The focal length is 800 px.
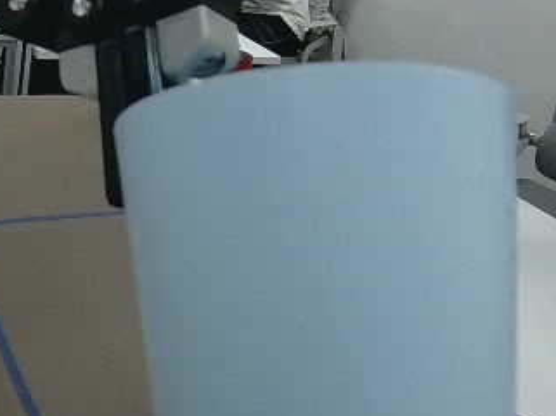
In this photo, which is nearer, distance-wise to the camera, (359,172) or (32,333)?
(359,172)

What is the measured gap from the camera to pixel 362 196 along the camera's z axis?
0.444 ft

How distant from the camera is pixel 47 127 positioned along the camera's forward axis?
1133 millimetres

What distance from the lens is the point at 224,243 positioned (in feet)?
0.459

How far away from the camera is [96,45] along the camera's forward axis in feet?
0.623

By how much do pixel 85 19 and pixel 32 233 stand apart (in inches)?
27.83

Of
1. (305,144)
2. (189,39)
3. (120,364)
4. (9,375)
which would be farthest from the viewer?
(120,364)

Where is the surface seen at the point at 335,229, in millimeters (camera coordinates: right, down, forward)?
(9, 4, 135)

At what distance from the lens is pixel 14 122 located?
3.700 ft

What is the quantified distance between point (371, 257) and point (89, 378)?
1.877 ft

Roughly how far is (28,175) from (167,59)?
2.774 feet

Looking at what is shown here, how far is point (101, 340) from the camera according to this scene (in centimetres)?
71.5

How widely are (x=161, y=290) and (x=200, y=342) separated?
0.013 meters

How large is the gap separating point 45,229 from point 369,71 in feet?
2.577

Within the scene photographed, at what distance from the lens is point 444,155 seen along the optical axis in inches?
5.51

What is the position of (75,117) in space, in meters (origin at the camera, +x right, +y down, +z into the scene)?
(-0.308, -0.138, 1.191)

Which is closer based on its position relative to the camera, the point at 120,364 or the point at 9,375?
the point at 9,375

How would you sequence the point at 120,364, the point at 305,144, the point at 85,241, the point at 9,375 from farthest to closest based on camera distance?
1. the point at 85,241
2. the point at 120,364
3. the point at 9,375
4. the point at 305,144

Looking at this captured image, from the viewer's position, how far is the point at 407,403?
141 mm

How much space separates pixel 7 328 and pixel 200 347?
0.602m

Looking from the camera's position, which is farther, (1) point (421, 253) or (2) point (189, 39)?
(2) point (189, 39)

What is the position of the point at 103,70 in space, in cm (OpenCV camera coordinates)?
(-4.2, -3.3, 18.9)

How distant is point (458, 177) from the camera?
0.142 m
